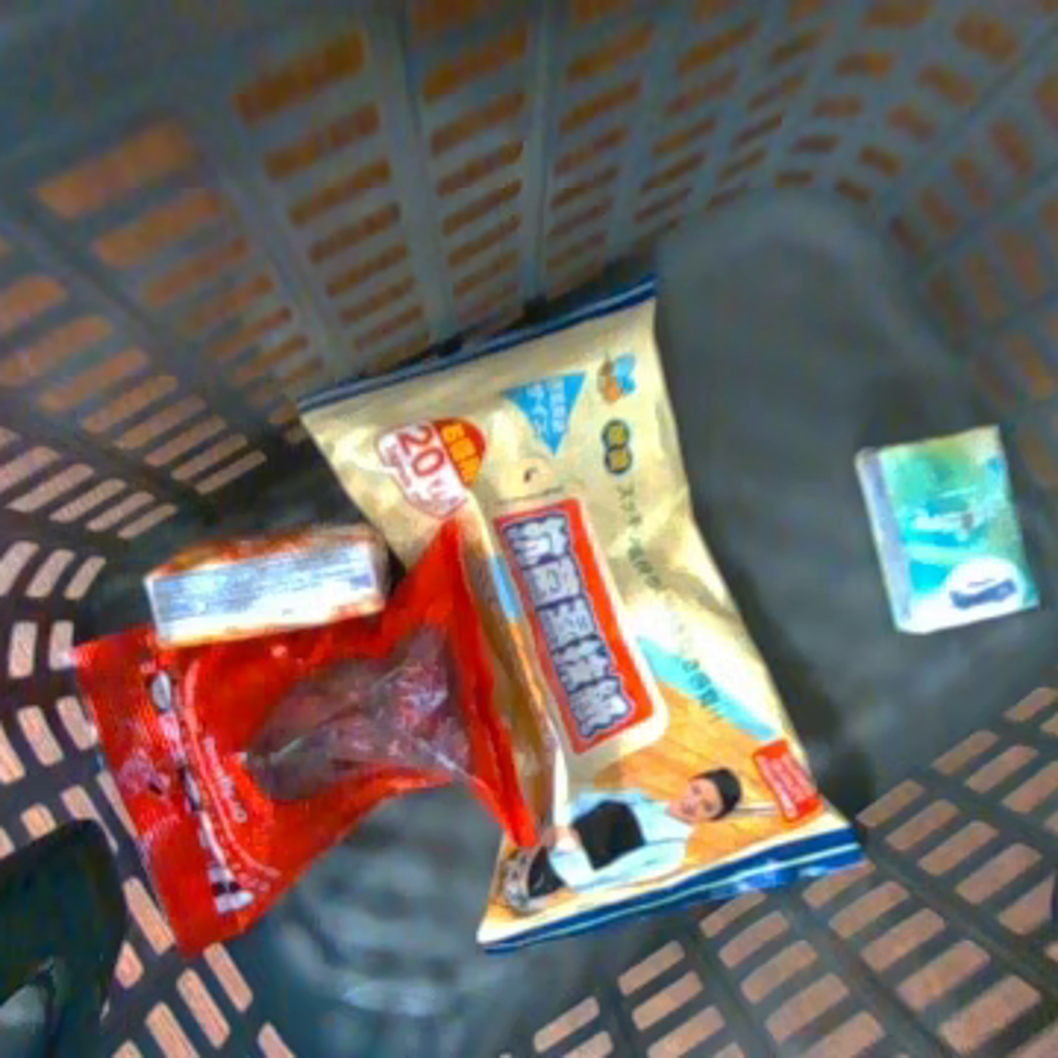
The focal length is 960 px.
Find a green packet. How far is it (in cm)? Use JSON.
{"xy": [936, 486], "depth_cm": 37.2}
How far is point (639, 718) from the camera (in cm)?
33.8
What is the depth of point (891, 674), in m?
0.391
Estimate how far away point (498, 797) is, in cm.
31.6
